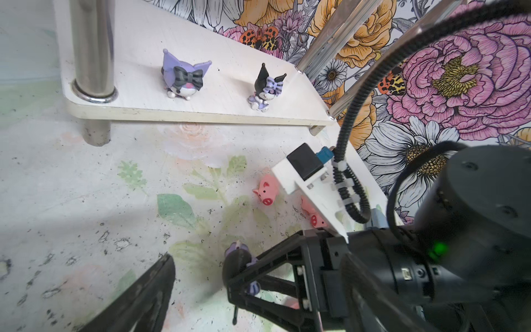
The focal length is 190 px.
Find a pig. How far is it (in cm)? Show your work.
Pixel: (266, 191)
Edge pixels: (259, 183), (276, 195)
Size in pixels = √((276 - 259)² + (195 - 183)²) = 21 px
True size ≈ 3.0 cm
Depth = focal length × true size / size in pixels = 190 × 3.0 / 21 = 27.1 cm
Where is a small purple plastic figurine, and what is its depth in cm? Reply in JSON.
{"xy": [183, 75], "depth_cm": 18.3}
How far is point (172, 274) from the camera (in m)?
0.093
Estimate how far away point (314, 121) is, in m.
0.411
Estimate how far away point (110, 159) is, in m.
0.203
